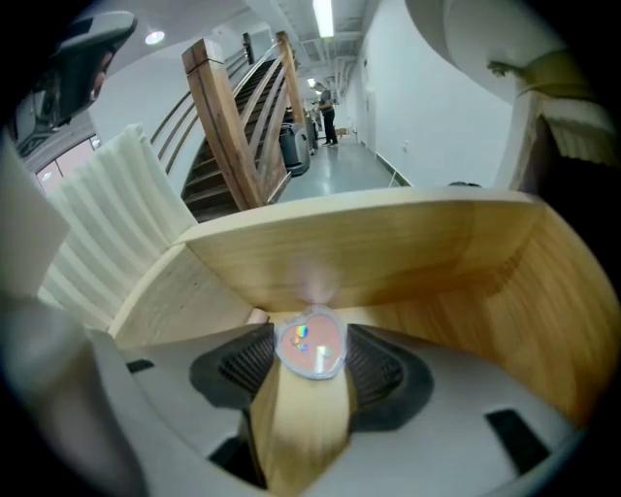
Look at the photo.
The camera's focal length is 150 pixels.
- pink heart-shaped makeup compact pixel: <310, 348>
